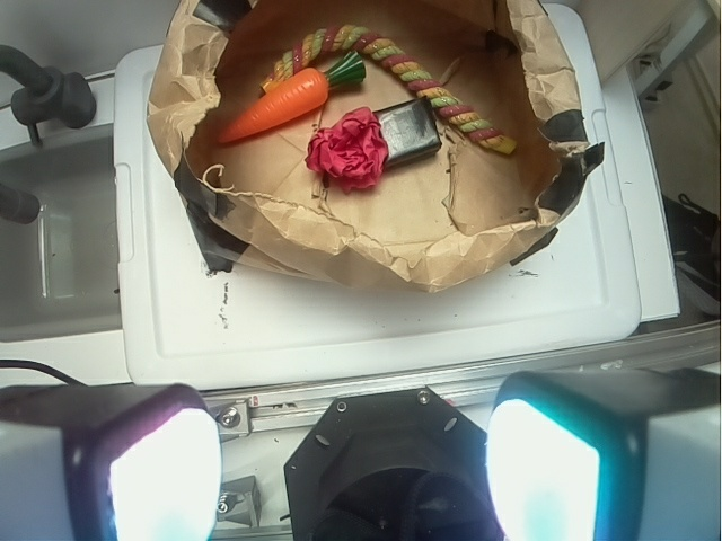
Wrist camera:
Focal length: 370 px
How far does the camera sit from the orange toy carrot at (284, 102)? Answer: About 284 mm.
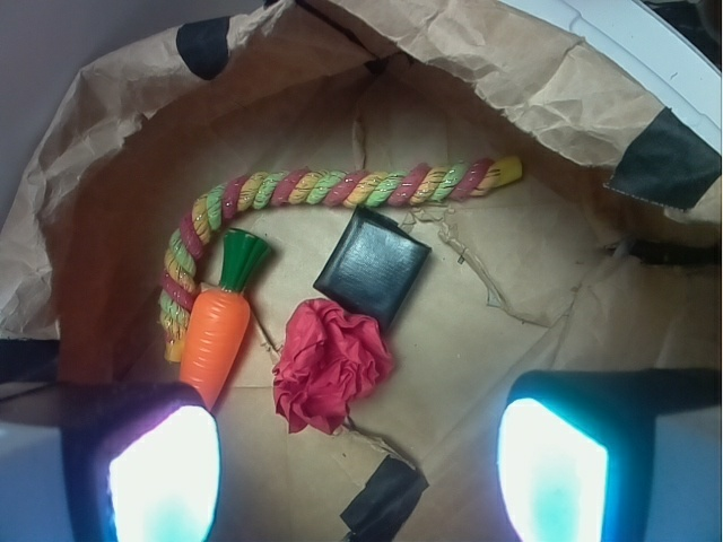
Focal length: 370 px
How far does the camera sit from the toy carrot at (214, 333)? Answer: About 189 mm.
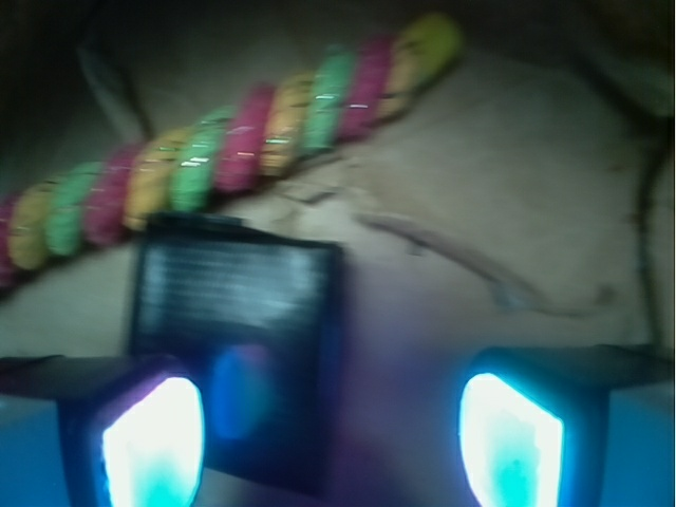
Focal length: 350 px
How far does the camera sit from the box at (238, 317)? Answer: About 65 mm.
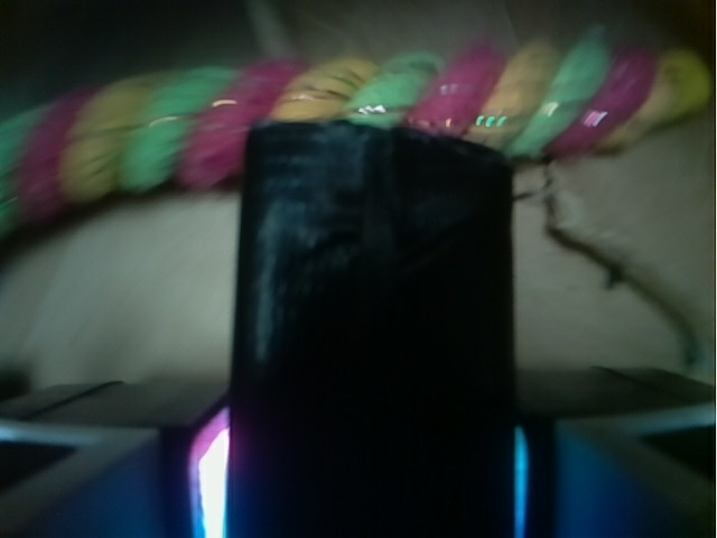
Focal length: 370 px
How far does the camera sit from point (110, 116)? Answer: About 73 mm.
